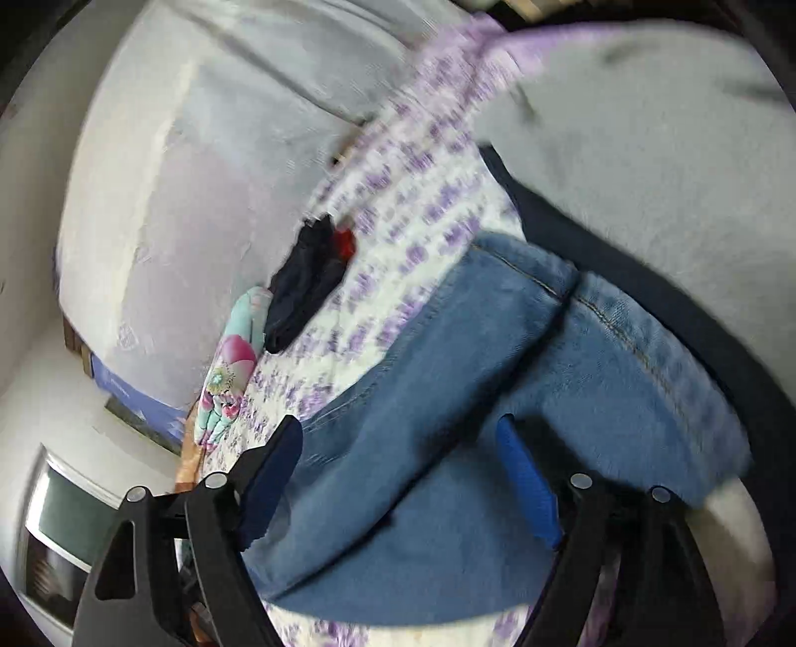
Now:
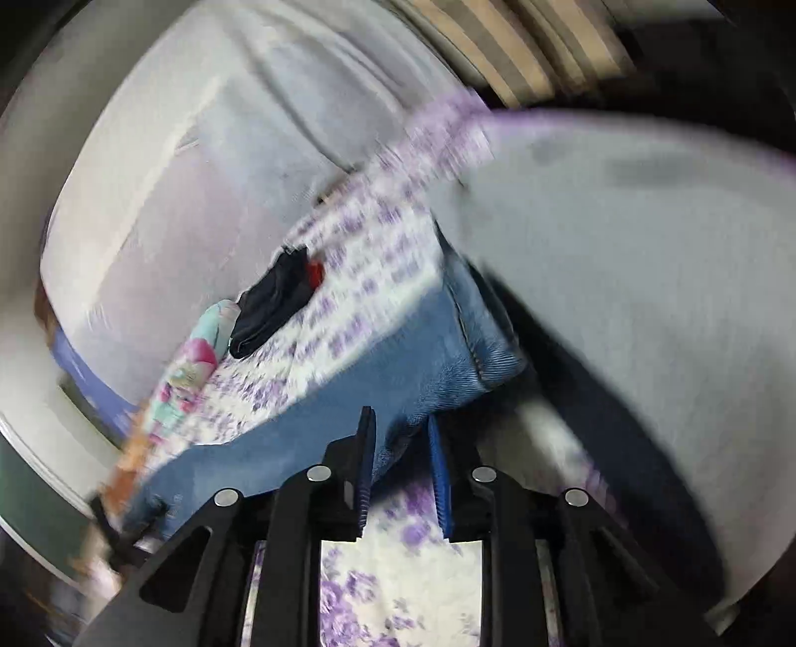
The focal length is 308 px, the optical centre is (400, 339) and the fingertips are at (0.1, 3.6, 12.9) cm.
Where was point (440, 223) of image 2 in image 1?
[504, 157]
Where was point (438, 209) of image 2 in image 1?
[501, 139]
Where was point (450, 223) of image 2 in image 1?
[527, 153]
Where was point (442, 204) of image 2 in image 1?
[511, 129]
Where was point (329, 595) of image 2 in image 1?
out of view
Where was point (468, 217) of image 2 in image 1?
[556, 142]
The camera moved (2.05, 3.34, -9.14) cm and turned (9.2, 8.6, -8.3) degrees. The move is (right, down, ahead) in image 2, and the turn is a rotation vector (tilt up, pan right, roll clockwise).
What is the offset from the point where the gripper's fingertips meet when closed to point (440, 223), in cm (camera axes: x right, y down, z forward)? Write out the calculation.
Match in image 1: (504, 157)
Lens distortion: too large to triangulate
Depth ≈ 30.3 cm
Right of the camera ≈ 4.2 cm
Down from the camera ≈ -12.1 cm
From the fingertips = (right, down, depth) - fingertips = (4.2, -12.1, 30.3) - (0.1, 3.6, 12.9) = (4.1, -15.7, 17.4) cm
Would closing now pinch that exact spot? no
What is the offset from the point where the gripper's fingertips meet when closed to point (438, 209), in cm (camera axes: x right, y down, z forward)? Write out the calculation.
Match in image 1: (501, 139)
Lens distortion: too large to triangulate
Depth ≈ 31.8 cm
Right of the camera ≈ 4.3 cm
Down from the camera ≈ -14.3 cm
From the fingertips = (right, down, depth) - fingertips = (4.3, -14.3, 31.8) - (0.1, 3.6, 12.9) = (4.2, -17.9, 18.9) cm
Would closing now pinch that exact spot? no
